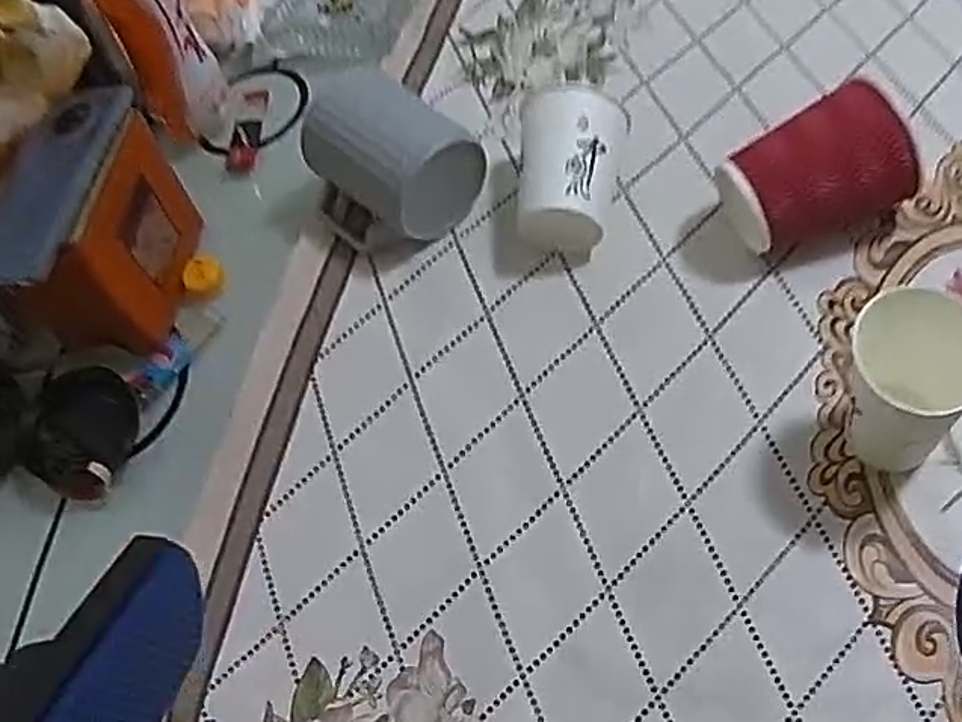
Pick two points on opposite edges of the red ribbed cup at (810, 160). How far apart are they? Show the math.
Real size ≈ 7.4 cm
Edge pixels: (786, 119), (849, 226)
Size in the image = √((849 - 786)² + (226 - 119)²) = 124 px
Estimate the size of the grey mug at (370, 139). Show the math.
Real size ≈ 12.7 cm
Edge pixels: (312, 97), (469, 211)
Size in the image = √((469 - 312)² + (211 - 97)²) = 194 px
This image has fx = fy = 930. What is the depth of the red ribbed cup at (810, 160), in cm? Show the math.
Depth = focal length · real size / size in the image = 930 · 7.4 / 124 = 55.5 cm
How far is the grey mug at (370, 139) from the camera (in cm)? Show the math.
Depth = focal length · real size / size in the image = 930 · 12.7 / 194 = 60.9 cm
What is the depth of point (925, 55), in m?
0.67
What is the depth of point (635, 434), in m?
0.51
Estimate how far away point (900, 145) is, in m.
0.52
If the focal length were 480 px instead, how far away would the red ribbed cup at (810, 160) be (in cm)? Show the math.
Depth = focal length · real size / size in the image = 480 · 7.4 / 124 = 28.6 cm
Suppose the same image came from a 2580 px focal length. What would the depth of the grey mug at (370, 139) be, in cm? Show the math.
Depth = focal length · real size / size in the image = 2580 · 12.7 / 194 = 168.9 cm
